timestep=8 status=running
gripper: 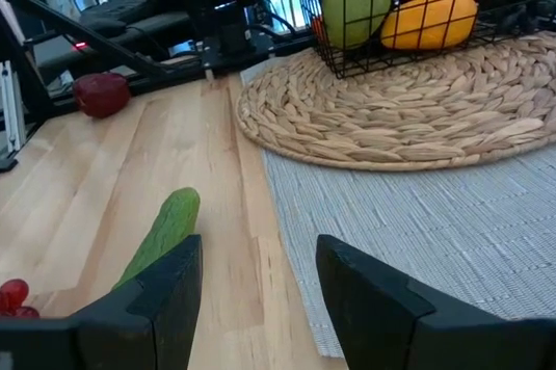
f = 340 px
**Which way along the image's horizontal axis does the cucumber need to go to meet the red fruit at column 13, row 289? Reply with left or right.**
Left.

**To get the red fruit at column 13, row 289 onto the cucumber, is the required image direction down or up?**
Up.

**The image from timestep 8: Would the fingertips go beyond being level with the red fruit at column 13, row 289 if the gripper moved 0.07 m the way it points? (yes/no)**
No.

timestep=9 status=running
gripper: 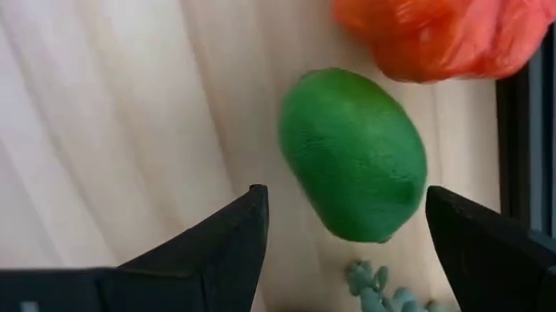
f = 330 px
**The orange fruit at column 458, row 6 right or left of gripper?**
Right.

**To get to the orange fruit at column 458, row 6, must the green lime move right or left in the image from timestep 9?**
Right.

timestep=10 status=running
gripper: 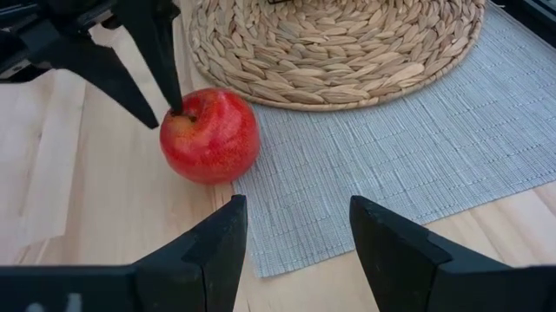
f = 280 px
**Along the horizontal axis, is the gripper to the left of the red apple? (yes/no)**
No.

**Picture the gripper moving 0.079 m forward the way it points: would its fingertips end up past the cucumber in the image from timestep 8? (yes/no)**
No.

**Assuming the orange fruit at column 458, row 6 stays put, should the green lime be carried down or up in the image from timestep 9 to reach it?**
Up.

